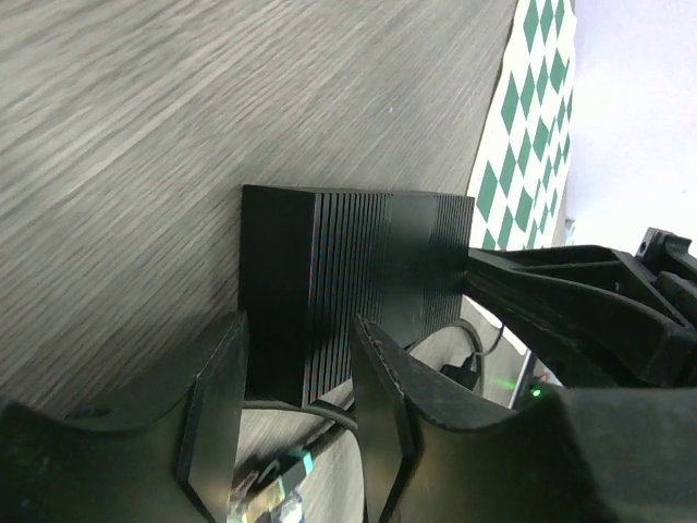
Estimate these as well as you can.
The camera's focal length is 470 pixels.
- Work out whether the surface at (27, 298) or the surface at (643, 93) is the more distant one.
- The surface at (643, 93).
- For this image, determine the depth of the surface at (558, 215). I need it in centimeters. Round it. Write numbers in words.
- Sixty-four centimetres.
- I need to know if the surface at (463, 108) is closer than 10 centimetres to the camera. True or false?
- False.
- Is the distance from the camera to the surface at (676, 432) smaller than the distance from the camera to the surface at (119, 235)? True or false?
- True.
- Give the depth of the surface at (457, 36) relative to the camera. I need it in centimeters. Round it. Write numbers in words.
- Twenty-seven centimetres.
